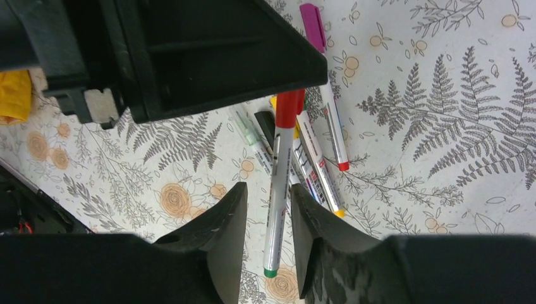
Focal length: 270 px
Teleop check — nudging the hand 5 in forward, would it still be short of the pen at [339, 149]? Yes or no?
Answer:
No
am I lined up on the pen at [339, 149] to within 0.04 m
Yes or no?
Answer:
No
